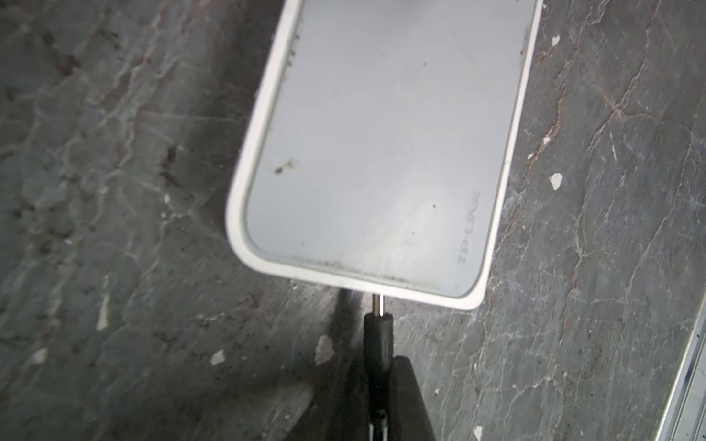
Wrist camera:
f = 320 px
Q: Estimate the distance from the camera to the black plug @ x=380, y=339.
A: 8.5 cm
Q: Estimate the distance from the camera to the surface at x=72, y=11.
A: 7.0 cm
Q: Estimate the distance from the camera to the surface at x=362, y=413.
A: 7.4 cm
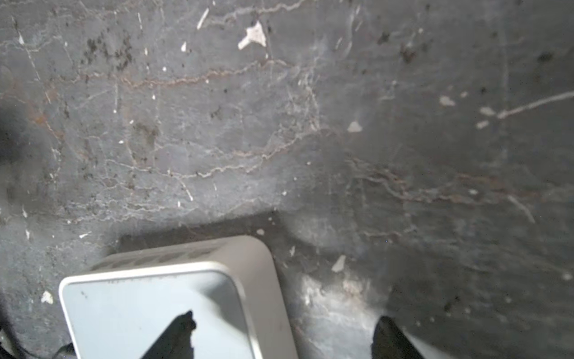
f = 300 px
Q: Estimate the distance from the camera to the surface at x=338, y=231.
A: 10.7 cm
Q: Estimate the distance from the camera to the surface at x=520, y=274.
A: 8.8 cm
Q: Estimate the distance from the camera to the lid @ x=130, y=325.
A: 12.2 cm
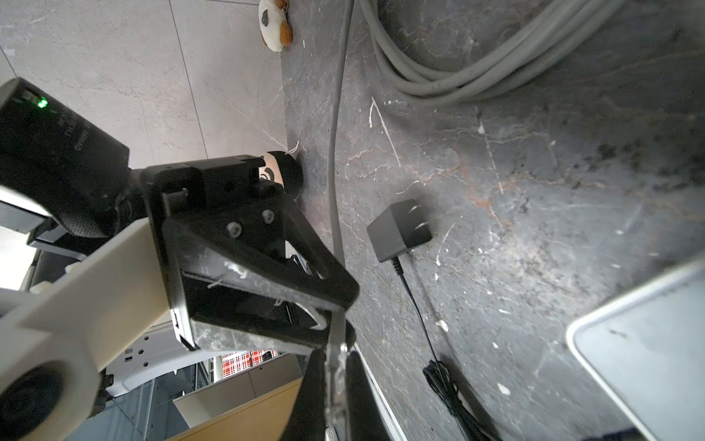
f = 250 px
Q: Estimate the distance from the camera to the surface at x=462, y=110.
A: 14.8 cm
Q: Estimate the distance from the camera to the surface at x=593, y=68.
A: 9.4 cm
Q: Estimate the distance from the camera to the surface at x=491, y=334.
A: 15.9 cm
